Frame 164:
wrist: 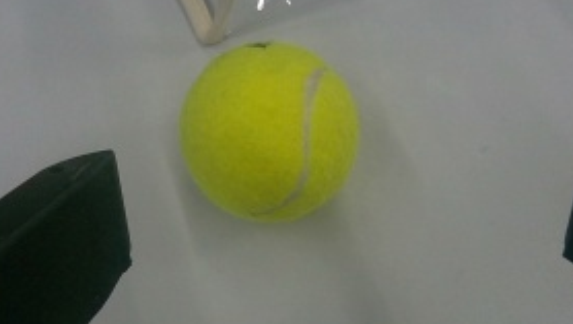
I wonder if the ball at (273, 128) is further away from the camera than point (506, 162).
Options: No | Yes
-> No
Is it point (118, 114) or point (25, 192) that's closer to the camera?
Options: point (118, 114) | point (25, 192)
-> point (25, 192)
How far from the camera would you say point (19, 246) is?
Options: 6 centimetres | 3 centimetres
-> 6 centimetres
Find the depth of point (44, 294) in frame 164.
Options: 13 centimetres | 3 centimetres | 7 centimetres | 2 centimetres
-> 7 centimetres
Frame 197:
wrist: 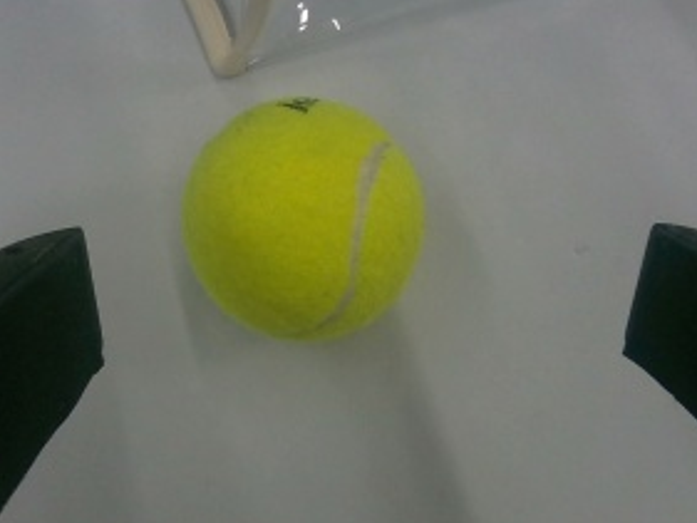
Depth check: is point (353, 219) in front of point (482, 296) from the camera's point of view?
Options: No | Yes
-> Yes
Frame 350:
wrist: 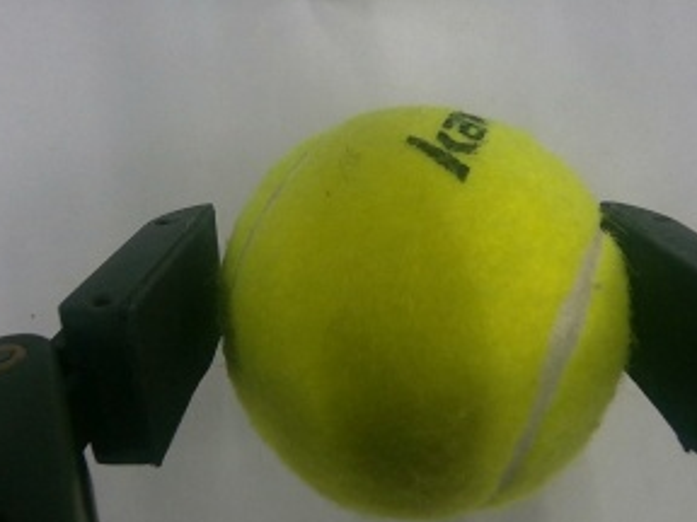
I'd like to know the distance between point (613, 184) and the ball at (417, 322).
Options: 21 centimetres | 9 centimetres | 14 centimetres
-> 9 centimetres
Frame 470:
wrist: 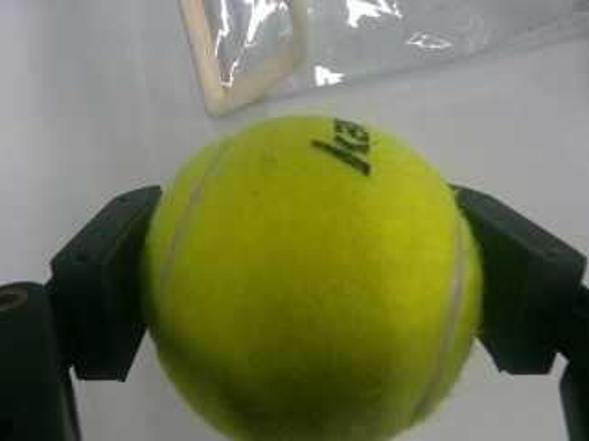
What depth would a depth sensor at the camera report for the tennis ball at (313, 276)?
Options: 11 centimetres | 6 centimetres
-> 6 centimetres
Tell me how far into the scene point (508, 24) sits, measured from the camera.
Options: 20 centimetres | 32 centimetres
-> 20 centimetres
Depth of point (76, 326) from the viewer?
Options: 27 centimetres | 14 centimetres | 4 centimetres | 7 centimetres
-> 7 centimetres
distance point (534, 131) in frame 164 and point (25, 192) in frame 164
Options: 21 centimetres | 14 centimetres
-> 21 centimetres
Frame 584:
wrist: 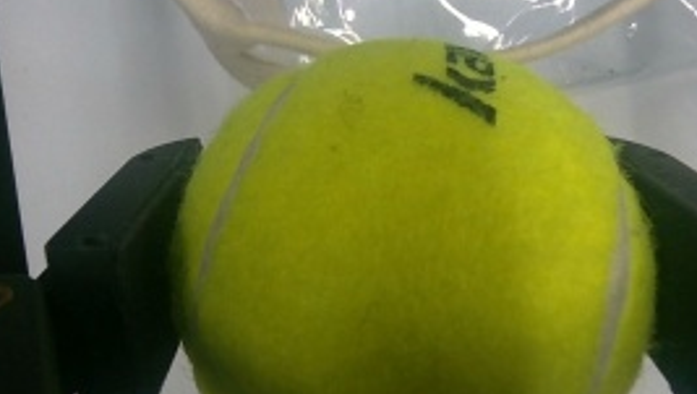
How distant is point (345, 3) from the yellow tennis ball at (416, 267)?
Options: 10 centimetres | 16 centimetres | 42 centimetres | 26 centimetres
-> 26 centimetres
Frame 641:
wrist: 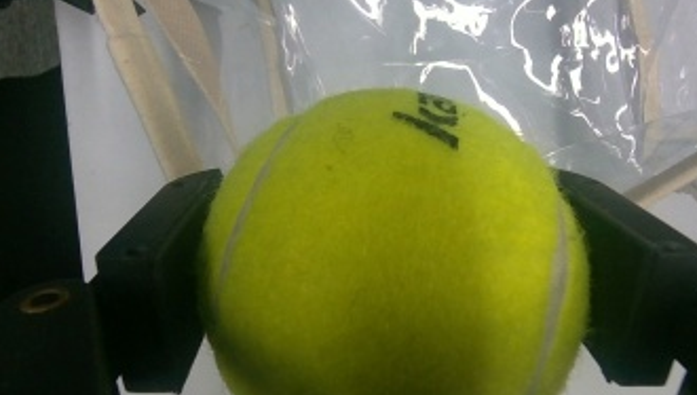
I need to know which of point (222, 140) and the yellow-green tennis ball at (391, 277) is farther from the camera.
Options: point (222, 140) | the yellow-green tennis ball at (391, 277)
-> point (222, 140)
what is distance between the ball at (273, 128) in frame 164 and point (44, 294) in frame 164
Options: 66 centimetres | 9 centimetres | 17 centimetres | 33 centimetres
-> 9 centimetres
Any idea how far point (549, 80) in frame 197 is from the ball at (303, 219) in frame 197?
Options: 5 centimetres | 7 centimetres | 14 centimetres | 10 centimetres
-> 14 centimetres
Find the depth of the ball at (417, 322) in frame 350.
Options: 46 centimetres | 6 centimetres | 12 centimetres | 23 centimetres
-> 6 centimetres
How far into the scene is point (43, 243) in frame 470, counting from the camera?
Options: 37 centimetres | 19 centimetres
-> 19 centimetres
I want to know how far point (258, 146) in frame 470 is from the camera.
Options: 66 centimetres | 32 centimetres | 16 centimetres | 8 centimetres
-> 8 centimetres
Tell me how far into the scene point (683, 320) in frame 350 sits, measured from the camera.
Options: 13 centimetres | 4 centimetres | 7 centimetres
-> 7 centimetres
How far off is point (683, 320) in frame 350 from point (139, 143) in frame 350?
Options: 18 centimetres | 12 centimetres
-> 12 centimetres
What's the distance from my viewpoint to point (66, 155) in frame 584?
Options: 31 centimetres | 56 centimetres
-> 31 centimetres
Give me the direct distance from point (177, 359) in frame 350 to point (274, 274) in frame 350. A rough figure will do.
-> 3 centimetres
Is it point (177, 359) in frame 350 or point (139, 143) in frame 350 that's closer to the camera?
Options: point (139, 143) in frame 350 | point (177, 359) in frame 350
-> point (177, 359) in frame 350
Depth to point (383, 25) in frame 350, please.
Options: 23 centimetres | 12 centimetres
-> 12 centimetres
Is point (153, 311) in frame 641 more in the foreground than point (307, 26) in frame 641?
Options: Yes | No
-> Yes
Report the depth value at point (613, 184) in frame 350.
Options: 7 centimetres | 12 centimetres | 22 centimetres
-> 12 centimetres
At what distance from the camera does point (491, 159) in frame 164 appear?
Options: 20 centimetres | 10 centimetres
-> 20 centimetres
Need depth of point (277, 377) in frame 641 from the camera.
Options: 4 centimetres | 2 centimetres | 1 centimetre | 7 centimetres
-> 7 centimetres
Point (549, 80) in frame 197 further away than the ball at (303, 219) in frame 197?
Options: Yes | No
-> Yes
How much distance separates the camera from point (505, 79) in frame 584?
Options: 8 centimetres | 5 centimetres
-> 8 centimetres
